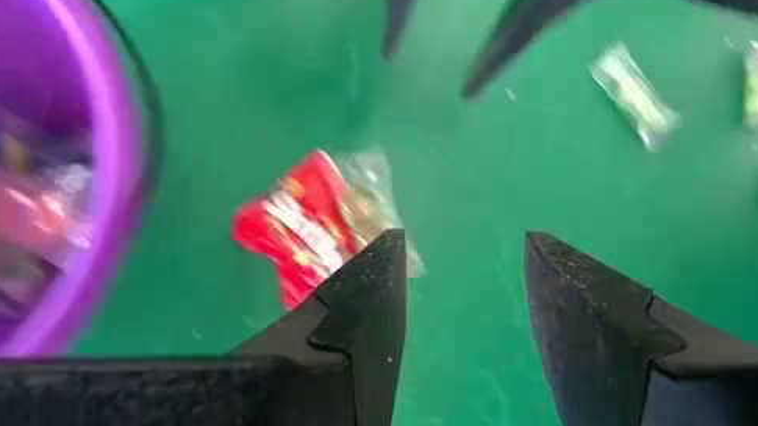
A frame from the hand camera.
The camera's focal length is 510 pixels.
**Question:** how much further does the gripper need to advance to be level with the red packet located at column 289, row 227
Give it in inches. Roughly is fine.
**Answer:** 6 inches

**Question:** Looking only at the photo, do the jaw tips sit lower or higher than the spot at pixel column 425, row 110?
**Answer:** Lower

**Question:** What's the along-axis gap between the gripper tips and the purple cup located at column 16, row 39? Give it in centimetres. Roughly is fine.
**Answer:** 9 centimetres

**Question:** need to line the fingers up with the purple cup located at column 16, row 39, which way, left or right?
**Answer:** Left

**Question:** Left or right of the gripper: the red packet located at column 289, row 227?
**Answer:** Left

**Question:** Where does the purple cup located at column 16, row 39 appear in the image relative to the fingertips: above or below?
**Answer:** Above

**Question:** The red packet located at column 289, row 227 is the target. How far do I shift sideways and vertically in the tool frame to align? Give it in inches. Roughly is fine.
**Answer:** Left: 3 inches, then down: 3 inches

